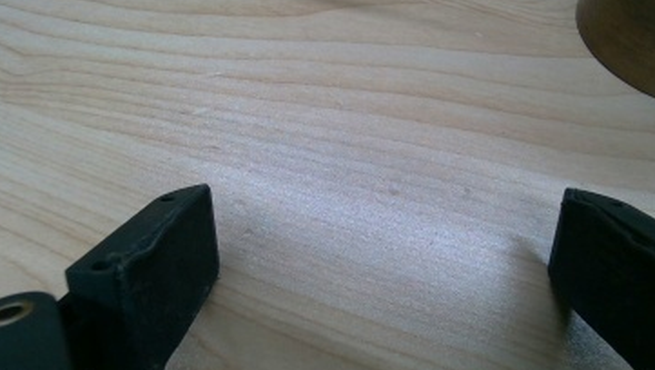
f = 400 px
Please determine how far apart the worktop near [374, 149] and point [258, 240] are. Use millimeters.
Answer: 42
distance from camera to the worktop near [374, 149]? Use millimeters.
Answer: 115
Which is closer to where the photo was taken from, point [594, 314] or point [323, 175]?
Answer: point [594, 314]
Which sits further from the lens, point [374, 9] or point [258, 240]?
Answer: point [374, 9]
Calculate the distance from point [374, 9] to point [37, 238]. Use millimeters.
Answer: 127
